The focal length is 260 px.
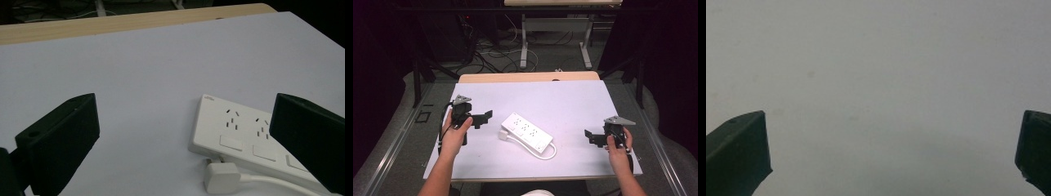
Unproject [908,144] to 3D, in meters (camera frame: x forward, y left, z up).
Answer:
(0.170, -0.020, -0.031)

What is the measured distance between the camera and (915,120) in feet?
0.595

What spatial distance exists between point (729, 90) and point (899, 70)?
0.462ft

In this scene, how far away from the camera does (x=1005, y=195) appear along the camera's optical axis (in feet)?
0.488

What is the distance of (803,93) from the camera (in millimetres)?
199

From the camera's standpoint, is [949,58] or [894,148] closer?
[894,148]

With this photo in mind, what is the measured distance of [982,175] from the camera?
0.513 feet

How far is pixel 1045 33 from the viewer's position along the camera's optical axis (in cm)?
23.3

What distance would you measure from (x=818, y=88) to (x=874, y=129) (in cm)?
5.9

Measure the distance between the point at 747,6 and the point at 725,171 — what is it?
0.266 m

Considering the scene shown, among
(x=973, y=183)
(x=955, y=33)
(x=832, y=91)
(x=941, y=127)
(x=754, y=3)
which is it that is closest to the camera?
(x=973, y=183)

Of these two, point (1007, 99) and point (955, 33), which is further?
point (955, 33)

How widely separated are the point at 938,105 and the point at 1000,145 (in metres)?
0.048

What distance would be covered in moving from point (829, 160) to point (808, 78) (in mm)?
77

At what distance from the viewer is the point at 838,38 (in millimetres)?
239

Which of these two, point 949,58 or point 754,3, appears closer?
point 949,58

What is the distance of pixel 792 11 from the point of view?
26.9cm

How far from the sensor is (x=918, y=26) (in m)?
0.245

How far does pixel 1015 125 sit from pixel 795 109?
0.157 meters

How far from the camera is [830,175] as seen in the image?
0.158m

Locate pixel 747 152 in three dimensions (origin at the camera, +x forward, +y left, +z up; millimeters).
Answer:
(76, 40, -17)

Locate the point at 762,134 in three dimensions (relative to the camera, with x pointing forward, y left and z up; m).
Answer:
(0.084, 0.039, -0.012)

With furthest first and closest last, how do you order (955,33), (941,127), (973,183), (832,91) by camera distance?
1. (955,33)
2. (832,91)
3. (941,127)
4. (973,183)
